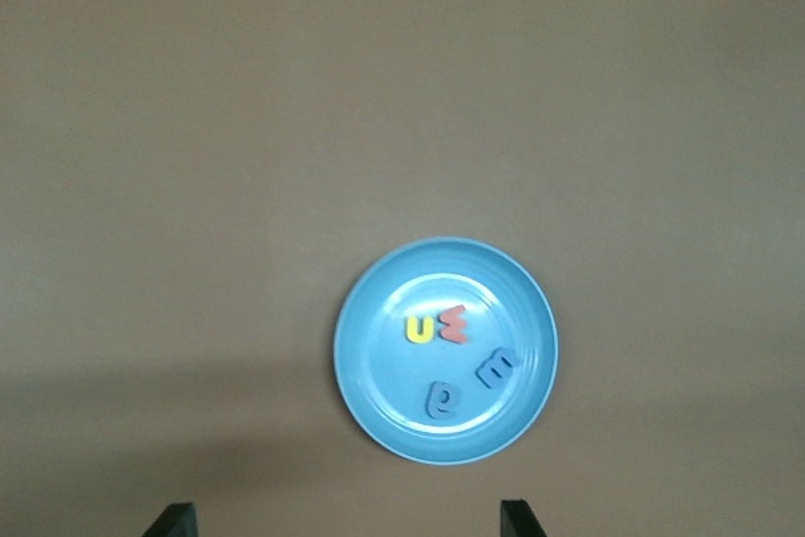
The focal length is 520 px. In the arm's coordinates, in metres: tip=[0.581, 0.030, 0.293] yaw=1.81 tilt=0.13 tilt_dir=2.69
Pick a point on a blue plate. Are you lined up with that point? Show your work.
Blue plate: at (448, 335)
Where the gripper would land: (341, 387)
Offset right in the picture ~ 0.096 m
Offset up in the picture ~ 0.042 m
Picture right, in the arm's axes = (cos(yaw), sin(yaw)) = (cos(1.81), sin(1.81)) = (-0.237, 0.972)
Picture up, in the arm's axes = (-sin(yaw), cos(yaw)) = (-0.972, -0.237)
Move = offset right * picture right + offset up * picture up = 0.096 * (-0.237, 0.972) + 0.042 * (-0.972, -0.237) = (-0.064, 0.083) m
New position = tip + move = (0.581, 0.030) + (-0.064, 0.083) = (0.517, 0.113) m
Length of the move = sqrt((-0.064)**2 + 0.083**2) = 0.105 m
Lined up (within 0.02 m)? 0.105 >= 0.02, so no
